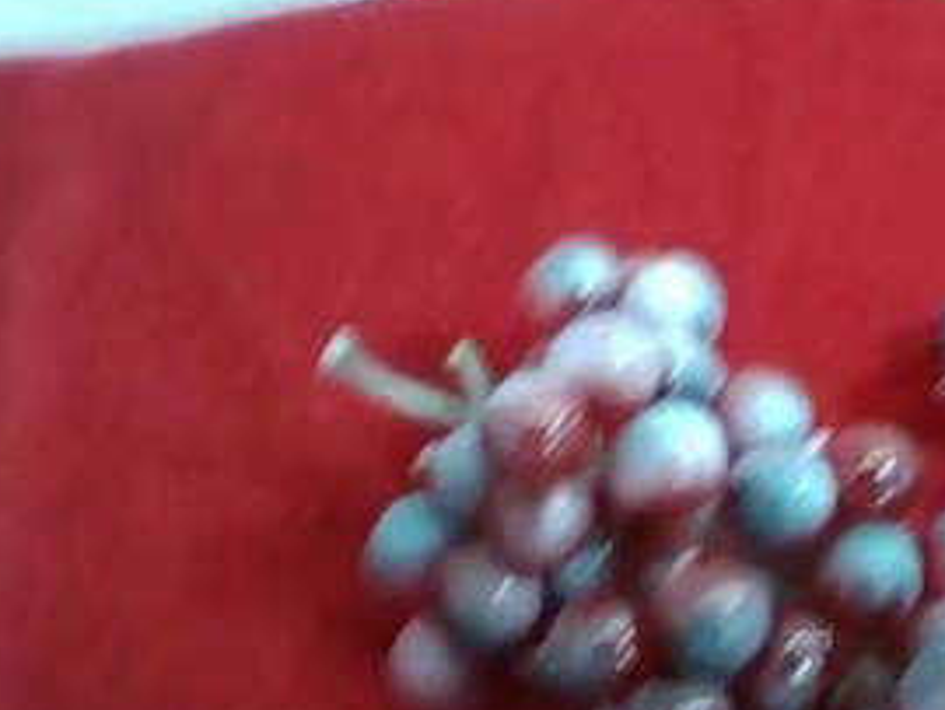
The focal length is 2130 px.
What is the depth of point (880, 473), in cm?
35.9
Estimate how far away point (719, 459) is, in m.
0.34
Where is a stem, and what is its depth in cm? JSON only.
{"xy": [348, 361], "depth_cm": 36.7}
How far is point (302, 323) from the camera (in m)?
0.42
